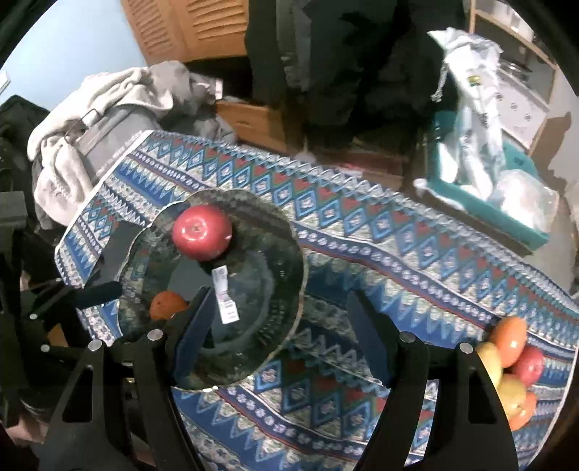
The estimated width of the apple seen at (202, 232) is 70 millimeters.
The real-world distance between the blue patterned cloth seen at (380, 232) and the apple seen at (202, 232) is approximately 204 millimeters.
